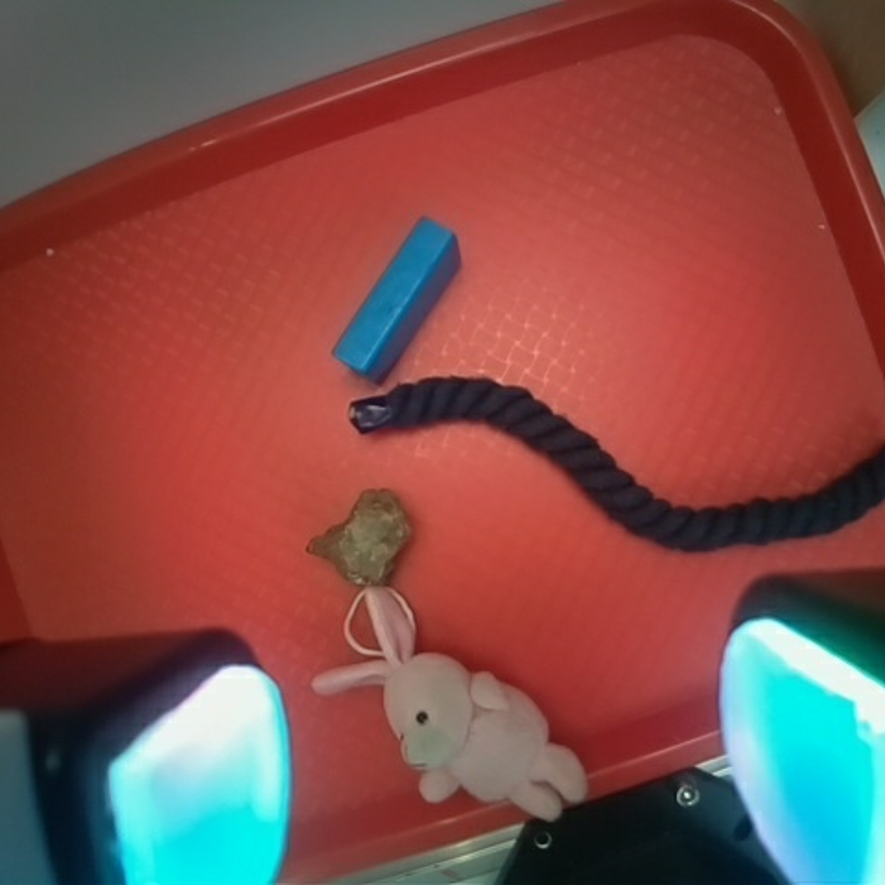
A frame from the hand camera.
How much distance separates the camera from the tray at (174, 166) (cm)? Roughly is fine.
Roughly 24 cm.
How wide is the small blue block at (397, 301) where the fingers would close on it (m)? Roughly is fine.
Roughly 0.02 m.
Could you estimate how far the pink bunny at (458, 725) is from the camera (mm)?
Roughly 217 mm.
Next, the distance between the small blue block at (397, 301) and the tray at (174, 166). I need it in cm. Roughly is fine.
Roughly 12 cm.
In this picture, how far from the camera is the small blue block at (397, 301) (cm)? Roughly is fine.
Roughly 22 cm.
